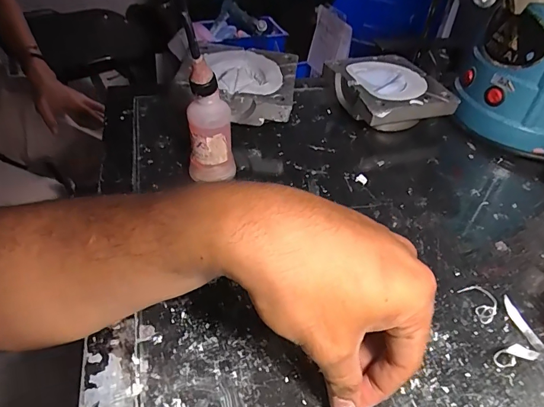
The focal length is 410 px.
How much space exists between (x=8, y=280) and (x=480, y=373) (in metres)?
0.292

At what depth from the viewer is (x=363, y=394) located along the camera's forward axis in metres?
0.228

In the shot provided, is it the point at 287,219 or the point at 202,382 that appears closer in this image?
the point at 287,219

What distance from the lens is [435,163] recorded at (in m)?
0.431

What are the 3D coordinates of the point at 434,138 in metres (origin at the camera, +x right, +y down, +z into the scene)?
(0.198, -0.079, 0.494)

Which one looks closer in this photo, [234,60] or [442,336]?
[442,336]

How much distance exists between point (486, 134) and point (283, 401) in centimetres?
37.7

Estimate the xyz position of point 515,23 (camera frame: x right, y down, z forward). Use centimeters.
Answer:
(24.4, -18.1, 40.7)

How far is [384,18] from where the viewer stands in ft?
2.540

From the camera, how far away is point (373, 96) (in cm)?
44.4

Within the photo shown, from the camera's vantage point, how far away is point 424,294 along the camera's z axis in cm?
18.6

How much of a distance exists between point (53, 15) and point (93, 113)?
108.5 centimetres

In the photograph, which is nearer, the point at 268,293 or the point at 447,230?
the point at 268,293

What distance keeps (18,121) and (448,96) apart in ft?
2.713

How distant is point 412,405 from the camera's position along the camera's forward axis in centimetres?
24.6

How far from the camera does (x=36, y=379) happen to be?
98.3 centimetres

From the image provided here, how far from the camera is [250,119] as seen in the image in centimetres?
42.4

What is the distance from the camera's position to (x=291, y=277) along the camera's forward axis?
0.570ft

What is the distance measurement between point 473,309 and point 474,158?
0.208 meters

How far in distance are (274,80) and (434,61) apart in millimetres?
261

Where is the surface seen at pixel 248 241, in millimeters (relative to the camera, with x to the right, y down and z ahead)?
(-10, 16, 173)

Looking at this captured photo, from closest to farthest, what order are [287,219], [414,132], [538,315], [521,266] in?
1. [287,219]
2. [538,315]
3. [521,266]
4. [414,132]

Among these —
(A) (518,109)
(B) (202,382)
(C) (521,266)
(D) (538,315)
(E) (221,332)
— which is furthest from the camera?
(A) (518,109)
